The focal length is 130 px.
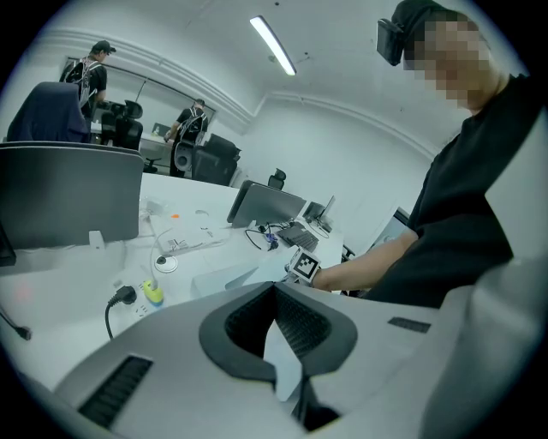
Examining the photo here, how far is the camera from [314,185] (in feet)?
8.279

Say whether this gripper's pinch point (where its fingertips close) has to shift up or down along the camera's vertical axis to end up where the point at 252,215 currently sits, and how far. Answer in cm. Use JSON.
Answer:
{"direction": "up", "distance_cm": 7.3}

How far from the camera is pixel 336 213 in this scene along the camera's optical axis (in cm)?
233.8

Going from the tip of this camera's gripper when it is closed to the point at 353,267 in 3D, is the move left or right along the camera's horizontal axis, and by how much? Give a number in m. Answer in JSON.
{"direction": "right", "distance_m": 0.214}

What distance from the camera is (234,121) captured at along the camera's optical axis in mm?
3000

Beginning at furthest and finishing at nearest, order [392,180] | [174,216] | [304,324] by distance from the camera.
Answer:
[392,180] > [174,216] > [304,324]

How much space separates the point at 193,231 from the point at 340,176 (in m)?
2.563

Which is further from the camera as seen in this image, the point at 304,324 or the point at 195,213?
the point at 195,213

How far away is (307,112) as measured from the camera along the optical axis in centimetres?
245.8

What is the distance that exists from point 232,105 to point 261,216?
3186mm

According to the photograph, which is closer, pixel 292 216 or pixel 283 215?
pixel 283 215

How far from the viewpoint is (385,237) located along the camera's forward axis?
1360 mm

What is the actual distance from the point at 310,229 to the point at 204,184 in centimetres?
113.2

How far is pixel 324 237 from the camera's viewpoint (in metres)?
1.373

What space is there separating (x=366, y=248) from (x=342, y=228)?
584 mm

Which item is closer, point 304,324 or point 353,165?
point 304,324

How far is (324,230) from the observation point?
174.3cm

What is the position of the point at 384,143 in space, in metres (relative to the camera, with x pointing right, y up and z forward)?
(2.099, 1.435, 1.788)

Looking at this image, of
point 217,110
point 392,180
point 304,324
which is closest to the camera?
point 304,324

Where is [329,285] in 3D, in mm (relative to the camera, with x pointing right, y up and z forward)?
(155, -188, 324)

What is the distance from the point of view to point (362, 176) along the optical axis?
6.762 feet

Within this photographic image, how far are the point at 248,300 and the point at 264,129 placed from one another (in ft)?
12.713

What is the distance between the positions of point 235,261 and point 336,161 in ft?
8.615

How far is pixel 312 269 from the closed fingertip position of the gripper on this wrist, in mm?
251

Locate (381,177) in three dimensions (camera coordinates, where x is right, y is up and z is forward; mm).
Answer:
(1956, 770, 1894)

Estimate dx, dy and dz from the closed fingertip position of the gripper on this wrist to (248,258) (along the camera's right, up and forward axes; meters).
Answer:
(-0.112, -0.108, 0.403)

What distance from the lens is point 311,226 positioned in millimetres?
1526
